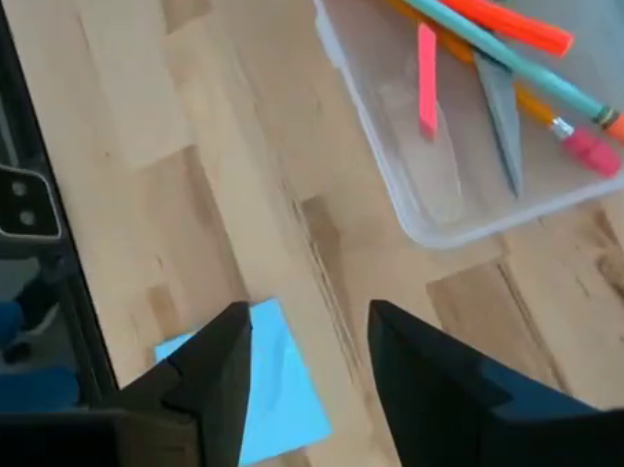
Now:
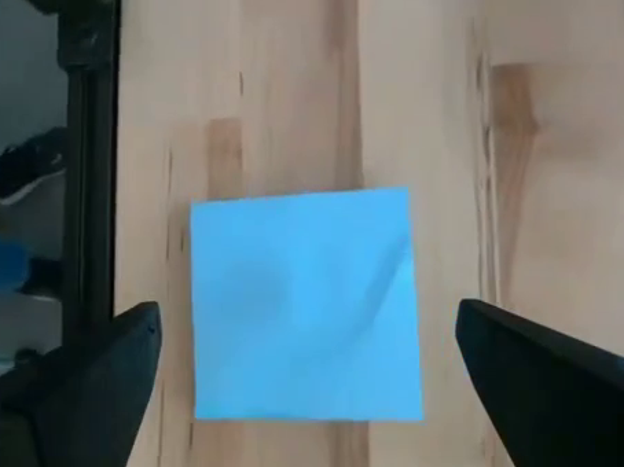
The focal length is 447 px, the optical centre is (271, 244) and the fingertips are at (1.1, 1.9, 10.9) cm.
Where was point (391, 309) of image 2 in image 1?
[290, 374]
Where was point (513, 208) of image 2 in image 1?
[341, 286]
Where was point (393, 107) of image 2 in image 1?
[253, 246]
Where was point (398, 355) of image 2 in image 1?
[304, 400]
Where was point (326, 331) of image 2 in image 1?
[258, 400]
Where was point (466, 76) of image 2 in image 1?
[288, 214]
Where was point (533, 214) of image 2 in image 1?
[354, 286]
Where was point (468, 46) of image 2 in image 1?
[284, 196]
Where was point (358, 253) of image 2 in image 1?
[260, 345]
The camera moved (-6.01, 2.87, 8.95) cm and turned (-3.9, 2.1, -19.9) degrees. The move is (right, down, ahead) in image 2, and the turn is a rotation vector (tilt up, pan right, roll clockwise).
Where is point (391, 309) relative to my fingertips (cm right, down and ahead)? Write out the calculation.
In image 1: (290, 374)
Lens distortion: small
Corrected for the turn = (290, 374) rotated by (3.9, -2.1, 19.9) degrees = (234, 338)
Disparity in x = 234 − 391 = -157 px
Pixels from centre = 234 − 271 = -37 px
Depth = (focal length × move right − pixels from centre × move ahead) ÷ disparity = (447 × (-6.01) − (-37) × 8.95) ÷ (-157) = (-2686.47 − (-331.15)) ÷ (-157) = -2355.32 ÷ (-157) = 15.0 cm
Right of the camera = (x − centre x) × depth ÷ focal length = (391 − 271) × 15.0 ÷ 447 = 4.0 cm
Down from the camera = (y − centre y) × depth ÷ focal length = (309 − 244) × 15.0 ÷ 447 = 2.2 cm
From the fingertips = (right, down, depth) − fingertips = (4.0, 2.2, 15.0) − (1.1, 1.9, 10.9) = (2.9, 0.3, 4.1) cm
Would closing now pinch that exact spot? no
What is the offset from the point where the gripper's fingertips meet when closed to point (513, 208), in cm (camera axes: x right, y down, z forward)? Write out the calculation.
In image 1: (341, 286)
Lens distortion: small
Corrected for the turn = (341, 286) rotated by (3.9, -2.1, 19.9) degrees = (311, 274)
Disparity in x = 311 − 513 = -202 px
Pixels from centre = 311 − 271 = 40 px
Depth = (focal length × move right − pixels from centre × move ahead) ÷ disparity = (447 × (-6.01) − 40 × 8.95) ÷ (-202) = (-2686.47 − 358) ÷ (-202) = -3044.47 ÷ (-202) = 15.1 cm
Right of the camera = (x − centre x) × depth ÷ focal length = (513 − 271) × 15.1 ÷ 447 = 8.2 cm
Down from the camera = (y − centre y) × depth ÷ focal length = (208 − 244) × 15.1 ÷ 447 = -1.2 cm
From the fingertips = (right, down, depth) − fingertips = (8.2, -1.2, 15.1) − (1.1, 1.9, 10.9) = (7.1, -3.1, 4.2) cm
Would closing now pinch that exact spot? no
